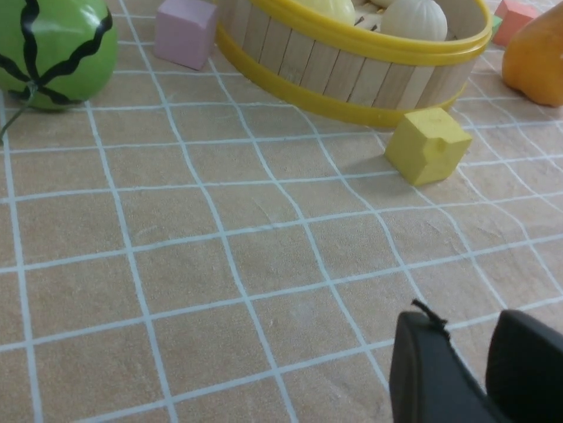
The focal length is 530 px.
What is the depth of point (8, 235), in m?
0.241
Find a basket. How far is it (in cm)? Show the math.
Pixel: (360, 76)
Edges: (230, 63), (475, 63)
Size in pixels = 475 − 230 = 245 px
Actual size ≈ 17.4 cm
Depth = focal length × actual size ÷ size in pixels = 530 × 17.4 ÷ 245 = 37.6 cm
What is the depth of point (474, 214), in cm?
33.7
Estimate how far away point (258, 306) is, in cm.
24.9
